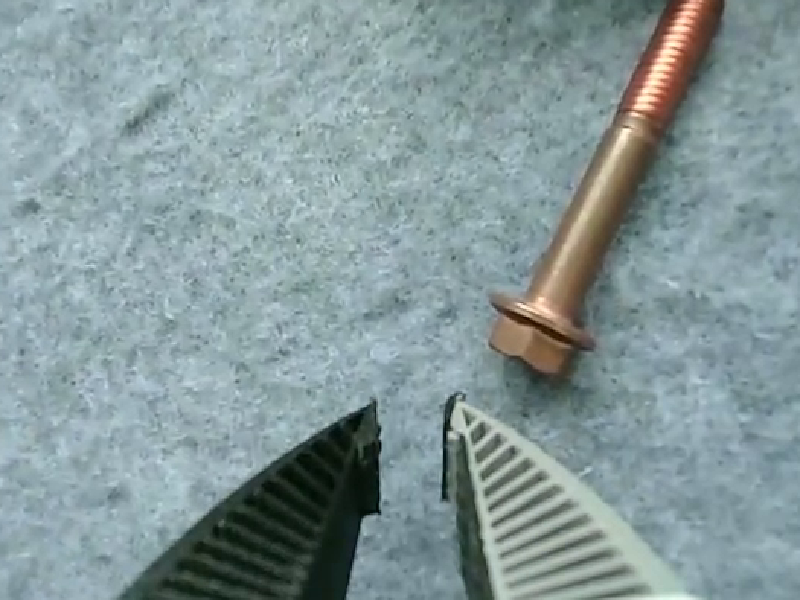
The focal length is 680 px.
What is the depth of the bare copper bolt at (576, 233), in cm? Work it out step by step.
Physical size: about 6.9 cm
Endpoints: (526, 363), (662, 13)
Apparent size = sqrt((662 - 526)^2 + (363 - 13)^2) = 375 px
Distance from the camera = focal length * physical size / apparent size = 680 * 6.9 / 375 = 12.5 cm
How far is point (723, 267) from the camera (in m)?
0.124
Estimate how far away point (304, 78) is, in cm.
14.8
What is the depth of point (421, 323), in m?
0.139
